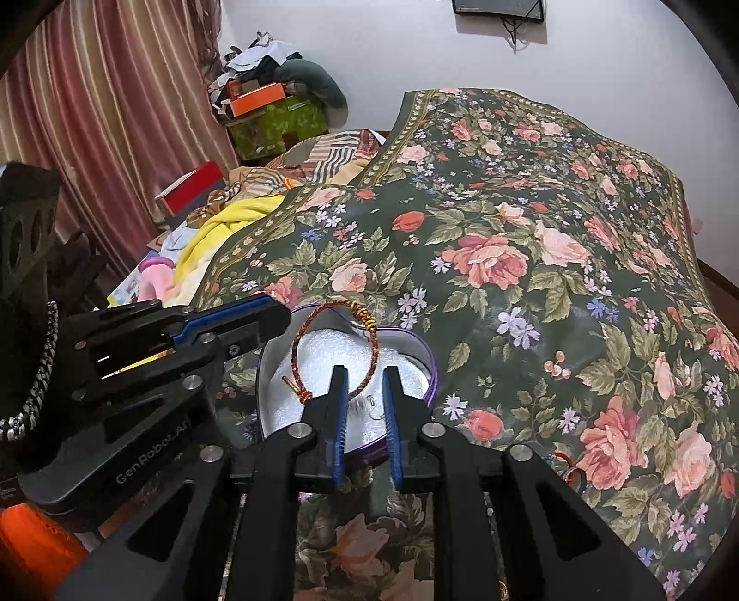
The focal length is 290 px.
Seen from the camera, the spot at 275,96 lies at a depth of 43 in.
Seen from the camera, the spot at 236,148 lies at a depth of 56 in.
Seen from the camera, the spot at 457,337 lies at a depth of 7 in.
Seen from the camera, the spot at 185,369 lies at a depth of 3 in.
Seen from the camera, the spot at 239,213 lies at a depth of 16 in.
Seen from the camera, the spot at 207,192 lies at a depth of 37 in.
